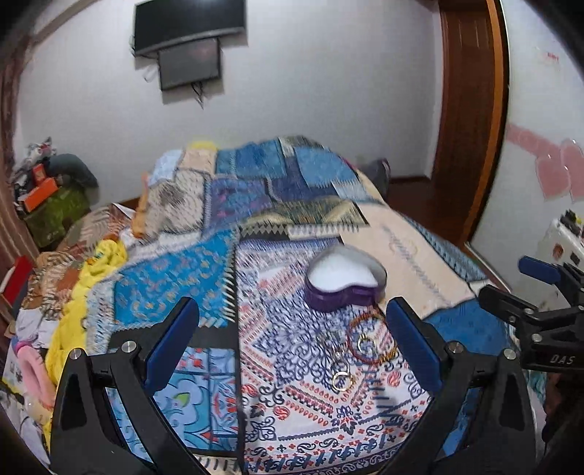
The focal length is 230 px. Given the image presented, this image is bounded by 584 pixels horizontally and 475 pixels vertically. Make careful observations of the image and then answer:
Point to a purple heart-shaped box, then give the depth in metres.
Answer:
(343, 283), 0.256 metres

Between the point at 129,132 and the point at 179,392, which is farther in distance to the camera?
the point at 129,132

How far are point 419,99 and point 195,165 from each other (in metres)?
1.965

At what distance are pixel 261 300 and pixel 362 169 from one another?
161.2cm

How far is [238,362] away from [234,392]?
35 mm

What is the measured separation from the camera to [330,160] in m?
0.811

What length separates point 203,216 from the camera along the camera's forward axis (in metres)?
0.586

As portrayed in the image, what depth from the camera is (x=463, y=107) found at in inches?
49.52

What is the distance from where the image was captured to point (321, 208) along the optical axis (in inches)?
17.04

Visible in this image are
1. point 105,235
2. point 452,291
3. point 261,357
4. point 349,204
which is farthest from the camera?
point 105,235

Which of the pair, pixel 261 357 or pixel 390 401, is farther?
pixel 261 357

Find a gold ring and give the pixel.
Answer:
(342, 381)

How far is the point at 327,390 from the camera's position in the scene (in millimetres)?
166

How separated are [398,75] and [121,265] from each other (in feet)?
7.001

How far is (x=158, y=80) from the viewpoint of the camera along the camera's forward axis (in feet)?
3.267

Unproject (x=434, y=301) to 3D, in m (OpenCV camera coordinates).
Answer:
(0.190, 0.088, 0.248)

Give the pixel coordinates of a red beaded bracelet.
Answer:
(371, 340)

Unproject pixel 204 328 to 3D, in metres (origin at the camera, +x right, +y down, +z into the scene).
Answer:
(-0.099, 0.105, 0.224)

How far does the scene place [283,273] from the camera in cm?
29.7

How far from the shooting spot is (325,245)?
1.170ft
